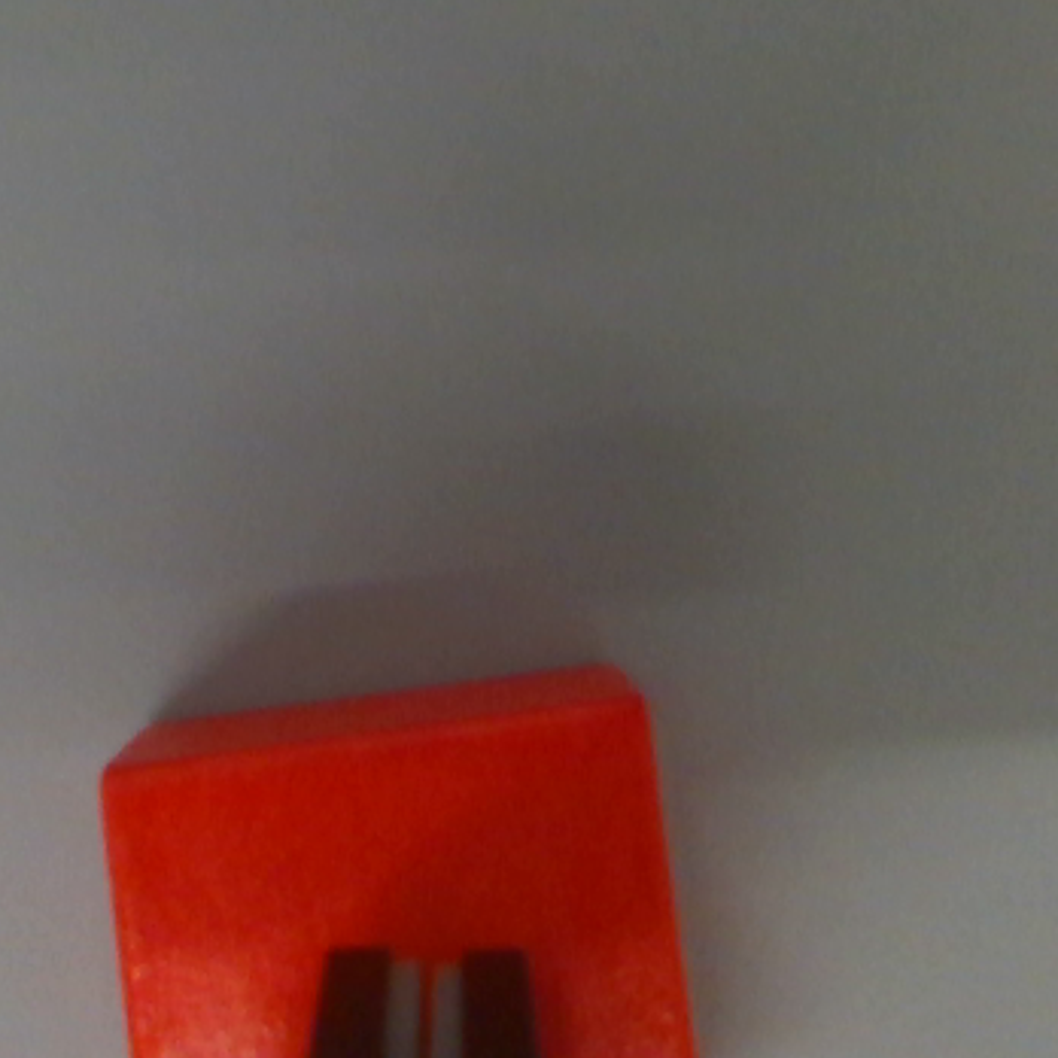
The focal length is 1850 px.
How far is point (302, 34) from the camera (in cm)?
16.6
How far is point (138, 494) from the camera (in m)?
0.166
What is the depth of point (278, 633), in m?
0.166
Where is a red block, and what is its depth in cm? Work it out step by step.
Location: (436, 825)
Endpoints: (121, 946), (667, 875)
Size in the image = √((667 − 121)² + (946 − 875)²) = 551 px
True size ≈ 4.4 cm
Distance = focal length × true size ÷ size in the image = 1850 × 4.4 ÷ 551 = 14.8 cm
